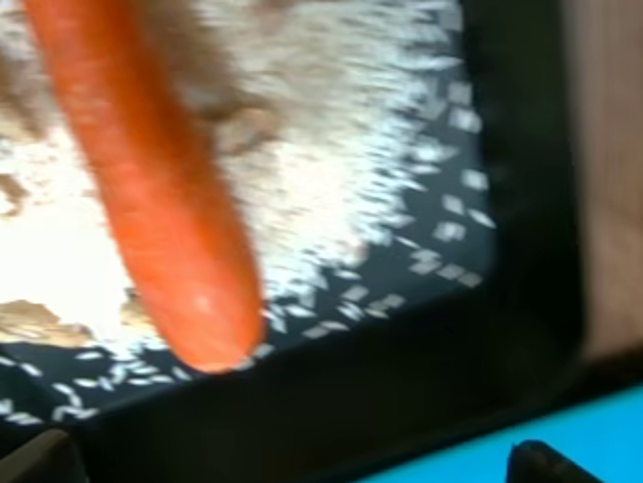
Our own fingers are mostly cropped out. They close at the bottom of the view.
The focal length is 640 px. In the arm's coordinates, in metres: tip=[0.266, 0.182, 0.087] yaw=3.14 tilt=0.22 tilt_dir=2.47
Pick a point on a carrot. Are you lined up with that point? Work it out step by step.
Carrot: pixel (178, 227)
Where the gripper would land: (247, 240)
Offset right in the image ≈ -0.014 m
Offset up in the image ≈ 0.007 m
Image right, in the arm's axes = (cos(yaw), sin(yaw)) = (cos(3.14), sin(3.14)) = (-1.000, 0.002)
Image up, in the arm's axes = (-sin(yaw), cos(yaw)) = (-0.002, -1.000)
Move = offset right · image right + offset up · image up = -0.014 · (-1.000, 0.002) + 0.007 · (-0.002, -1.000) = (0.014, -0.007) m
New position = tip + move = (0.266, 0.182) + (0.014, -0.007) = (0.280, 0.175) m
Distance to move = √(0.014² + (-0.007)²) = 0.016 m
Lined up (within 0.02 m)? 0.016 < 0.02, so yes
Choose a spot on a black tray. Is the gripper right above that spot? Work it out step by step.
Black tray: pixel (251, 436)
Where the gripper would land: (247, 240)
Offset right in the image ≈ 0.000 m
Offset up in the image ≈ -0.077 m
Image right, in the arm's axes = (cos(yaw), sin(yaw)) = (cos(3.14), sin(3.14)) = (-1.000, 0.002)
Image up, in the arm's axes = (-sin(yaw), cos(yaw)) = (-0.002, -1.000)
Move = offset right · image right + offset up · image up = 0.000 · (-1.000, 0.002) + (-0.077) · (-0.002, -1.000) = (0.000, 0.077) m
New position = tip + move = (0.266, 0.182) + (0.000, 0.077) = (0.266, 0.259) m
Distance to move = √(0.000² + 0.077²) = 0.077 m
Lined up (within 0.02 m)? 0.077 ≥ 0.02, so no
